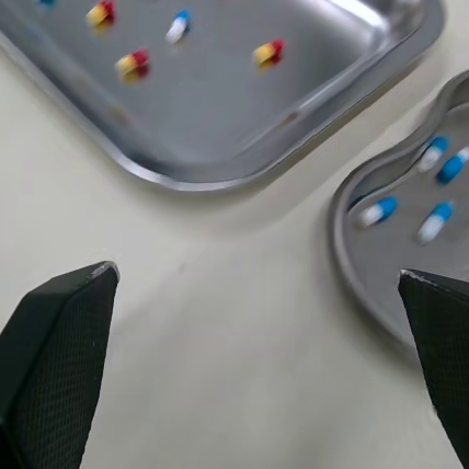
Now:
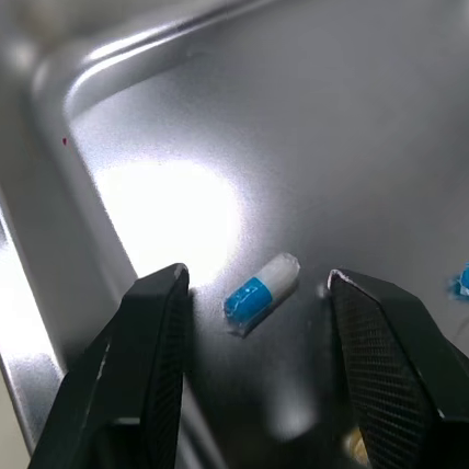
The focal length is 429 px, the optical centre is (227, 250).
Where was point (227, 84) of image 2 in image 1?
out of view
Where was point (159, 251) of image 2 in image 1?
out of view
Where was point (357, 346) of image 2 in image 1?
on the gripper
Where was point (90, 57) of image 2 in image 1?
out of view
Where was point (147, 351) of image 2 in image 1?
on the gripper
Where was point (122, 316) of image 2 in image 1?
on the gripper
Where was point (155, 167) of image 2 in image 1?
out of view
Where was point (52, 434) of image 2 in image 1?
on the gripper
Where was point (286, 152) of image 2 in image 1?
out of view
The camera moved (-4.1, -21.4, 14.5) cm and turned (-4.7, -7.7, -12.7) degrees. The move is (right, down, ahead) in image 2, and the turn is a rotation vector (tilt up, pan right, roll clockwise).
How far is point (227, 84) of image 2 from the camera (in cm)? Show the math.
Match in image 1: out of view, so can't triangulate
Depth ≈ 13.5 cm
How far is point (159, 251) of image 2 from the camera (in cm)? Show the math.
Match in image 1: out of view, so can't triangulate
Depth ≈ 11.5 cm
